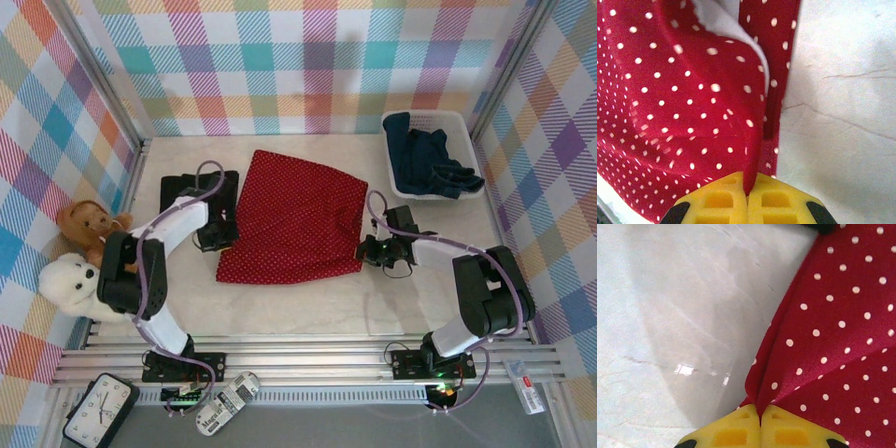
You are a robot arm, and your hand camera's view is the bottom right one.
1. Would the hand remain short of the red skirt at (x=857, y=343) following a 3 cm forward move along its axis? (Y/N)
Y
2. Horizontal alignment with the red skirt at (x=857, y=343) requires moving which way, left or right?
Right for the red skirt at (x=857, y=343).
